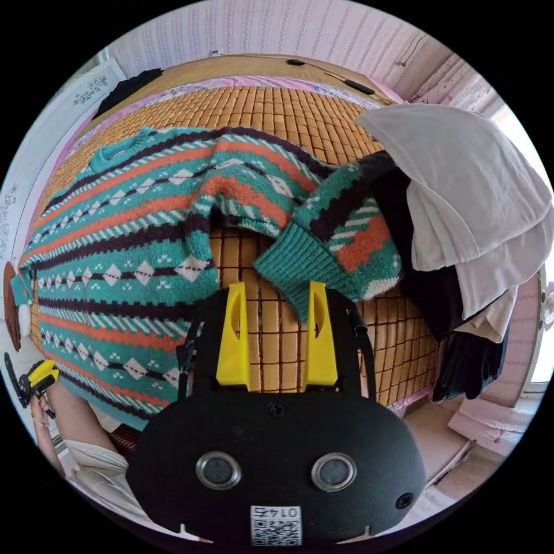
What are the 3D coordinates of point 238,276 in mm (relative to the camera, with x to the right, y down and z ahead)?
(-53, -9, 216)

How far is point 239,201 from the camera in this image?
0.582 ft

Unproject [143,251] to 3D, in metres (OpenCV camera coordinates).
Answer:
(-0.197, -0.045, 0.188)

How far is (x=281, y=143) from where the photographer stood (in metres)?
0.204

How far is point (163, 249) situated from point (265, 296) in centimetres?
16.1

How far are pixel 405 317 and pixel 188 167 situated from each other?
46.5 cm

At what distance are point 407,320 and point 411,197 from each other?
21.9cm

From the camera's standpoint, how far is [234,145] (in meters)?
0.192

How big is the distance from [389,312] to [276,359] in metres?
0.203

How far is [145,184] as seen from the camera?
19.7 centimetres

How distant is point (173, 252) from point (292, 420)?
228 mm

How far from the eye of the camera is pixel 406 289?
0.229 metres

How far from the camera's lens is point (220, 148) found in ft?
0.626

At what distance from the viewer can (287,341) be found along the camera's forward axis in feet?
0.698

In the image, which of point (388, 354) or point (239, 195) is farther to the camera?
point (388, 354)

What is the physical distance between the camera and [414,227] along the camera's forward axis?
13.8cm

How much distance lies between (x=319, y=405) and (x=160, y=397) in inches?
10.46

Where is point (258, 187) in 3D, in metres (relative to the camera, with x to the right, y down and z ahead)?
(-0.023, -0.120, 0.183)

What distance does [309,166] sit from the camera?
0.709ft
